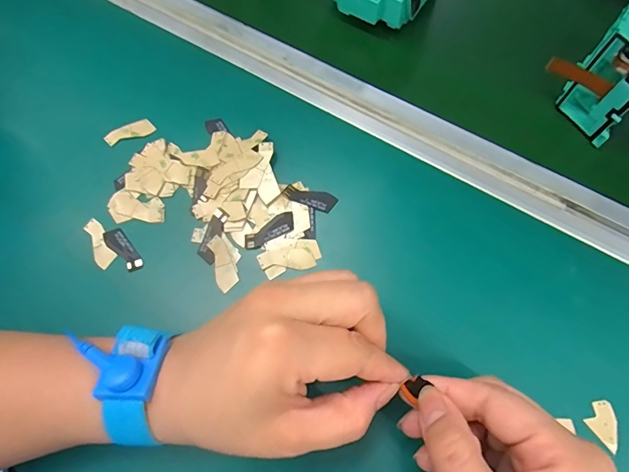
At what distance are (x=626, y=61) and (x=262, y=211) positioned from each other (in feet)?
0.788

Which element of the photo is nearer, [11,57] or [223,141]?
[223,141]

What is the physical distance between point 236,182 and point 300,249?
64 mm

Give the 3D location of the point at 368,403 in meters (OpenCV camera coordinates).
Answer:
(0.025, 0.078, 0.194)

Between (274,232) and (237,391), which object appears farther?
(274,232)

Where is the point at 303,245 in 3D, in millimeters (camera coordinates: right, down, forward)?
(-7, 6, 279)

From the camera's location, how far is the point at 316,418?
7.32 inches

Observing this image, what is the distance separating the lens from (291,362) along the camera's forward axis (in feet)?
0.562

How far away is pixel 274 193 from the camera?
288 millimetres

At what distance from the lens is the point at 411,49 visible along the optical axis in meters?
0.342

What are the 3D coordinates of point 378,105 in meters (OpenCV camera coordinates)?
(0.047, -0.097, 0.309)

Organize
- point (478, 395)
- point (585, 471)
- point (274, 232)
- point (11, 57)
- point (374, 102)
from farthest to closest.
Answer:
point (11, 57) → point (374, 102) → point (274, 232) → point (478, 395) → point (585, 471)

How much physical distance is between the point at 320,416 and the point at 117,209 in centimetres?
20.3

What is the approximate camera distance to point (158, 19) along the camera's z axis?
1.132 ft

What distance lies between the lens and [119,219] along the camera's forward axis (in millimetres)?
293

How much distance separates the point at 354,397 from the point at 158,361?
0.094m

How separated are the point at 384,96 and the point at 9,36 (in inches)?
14.04

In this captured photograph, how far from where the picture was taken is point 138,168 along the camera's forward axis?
300 mm

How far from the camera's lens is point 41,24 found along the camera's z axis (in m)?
0.407

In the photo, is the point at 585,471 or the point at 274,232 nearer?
the point at 585,471

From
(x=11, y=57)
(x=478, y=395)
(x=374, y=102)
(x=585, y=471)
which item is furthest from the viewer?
(x=11, y=57)

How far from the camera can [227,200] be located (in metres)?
0.287

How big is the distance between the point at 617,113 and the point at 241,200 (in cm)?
25.2
